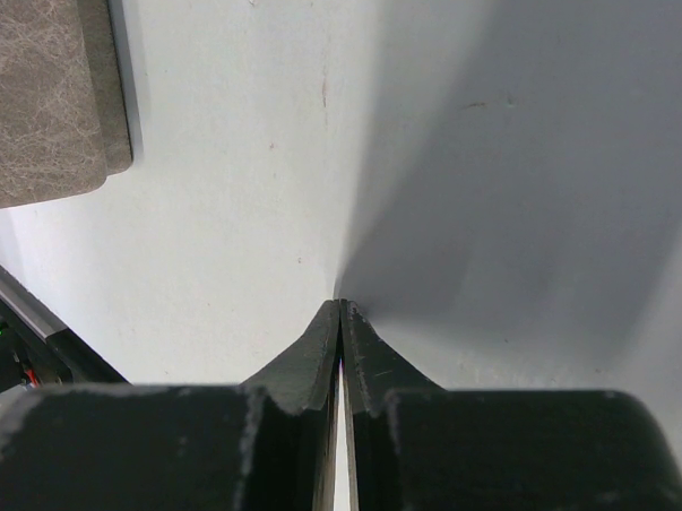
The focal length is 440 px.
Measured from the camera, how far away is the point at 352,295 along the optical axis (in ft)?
0.502

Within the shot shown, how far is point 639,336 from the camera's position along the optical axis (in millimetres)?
101

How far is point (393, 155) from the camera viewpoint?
0.125m

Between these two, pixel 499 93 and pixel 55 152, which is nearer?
pixel 499 93

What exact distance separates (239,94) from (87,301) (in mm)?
231

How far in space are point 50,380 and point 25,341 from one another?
43mm

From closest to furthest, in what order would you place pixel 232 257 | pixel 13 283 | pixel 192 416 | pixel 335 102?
pixel 192 416
pixel 335 102
pixel 232 257
pixel 13 283

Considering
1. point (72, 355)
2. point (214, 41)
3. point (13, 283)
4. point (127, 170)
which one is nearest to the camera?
point (214, 41)

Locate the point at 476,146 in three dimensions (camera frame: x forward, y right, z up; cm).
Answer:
(11.0, 3.4, 2.7)

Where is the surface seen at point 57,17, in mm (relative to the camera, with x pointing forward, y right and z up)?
(154, -99, 83)

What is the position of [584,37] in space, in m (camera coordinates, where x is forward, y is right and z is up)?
(0.089, 0.050, 0.044)

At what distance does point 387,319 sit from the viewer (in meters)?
0.146

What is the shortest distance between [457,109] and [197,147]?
11.0 centimetres

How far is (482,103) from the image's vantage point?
106mm

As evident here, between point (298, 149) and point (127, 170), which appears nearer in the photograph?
point (298, 149)

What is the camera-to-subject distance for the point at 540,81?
9.7cm

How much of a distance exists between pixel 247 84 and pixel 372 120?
0.052 meters

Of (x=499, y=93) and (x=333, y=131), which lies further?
(x=333, y=131)

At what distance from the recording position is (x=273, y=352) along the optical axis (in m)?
0.192

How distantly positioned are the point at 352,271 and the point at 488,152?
60 millimetres

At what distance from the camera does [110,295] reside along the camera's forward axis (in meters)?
0.282

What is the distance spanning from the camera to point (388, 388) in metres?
0.077

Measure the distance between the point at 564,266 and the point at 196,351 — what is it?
0.190m
